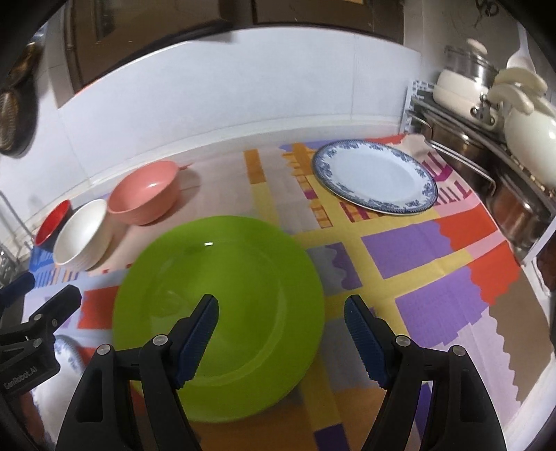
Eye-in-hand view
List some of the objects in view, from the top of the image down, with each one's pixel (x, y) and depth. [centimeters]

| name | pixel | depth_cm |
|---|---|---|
| white plate blue rim | [378, 177] | 31.8 |
| pink bowl | [146, 194] | 30.4 |
| green plate | [267, 335] | 17.1 |

